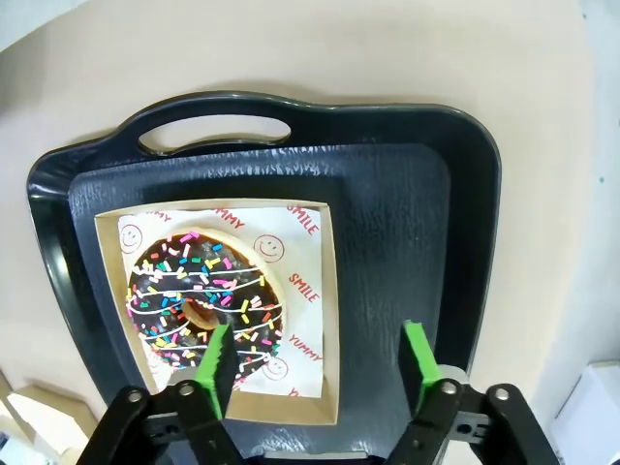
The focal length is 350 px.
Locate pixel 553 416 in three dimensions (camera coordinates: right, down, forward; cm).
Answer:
(125.7, 92.2, 137.9)

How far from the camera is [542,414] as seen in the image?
4.517ft

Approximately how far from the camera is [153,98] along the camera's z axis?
17.8 centimetres

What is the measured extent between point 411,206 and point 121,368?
0.263 meters

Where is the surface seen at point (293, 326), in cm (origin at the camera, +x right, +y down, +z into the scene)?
(-1.2, 4.8, 19.3)

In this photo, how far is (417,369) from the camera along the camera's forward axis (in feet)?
0.358

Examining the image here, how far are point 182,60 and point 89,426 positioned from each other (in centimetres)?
38.1

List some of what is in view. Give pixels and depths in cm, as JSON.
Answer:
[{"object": "dark purple-blue sprinkled donut", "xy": [204, 298], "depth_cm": 17.3}, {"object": "paper-lined box", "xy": [305, 320], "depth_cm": 19.2}, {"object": "black tray", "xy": [387, 193], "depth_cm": 18.3}]

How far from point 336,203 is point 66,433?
43.1 cm

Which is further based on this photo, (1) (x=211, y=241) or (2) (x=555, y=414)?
(2) (x=555, y=414)

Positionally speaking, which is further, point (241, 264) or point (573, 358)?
point (573, 358)

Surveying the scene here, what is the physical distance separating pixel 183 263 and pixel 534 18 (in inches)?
9.12

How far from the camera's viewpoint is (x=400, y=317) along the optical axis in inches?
8.26

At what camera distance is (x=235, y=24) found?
0.523ft

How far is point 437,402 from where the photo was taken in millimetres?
87

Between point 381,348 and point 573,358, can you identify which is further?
point 573,358

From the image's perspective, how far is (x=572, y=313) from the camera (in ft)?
3.802

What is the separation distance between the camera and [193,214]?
17.0cm
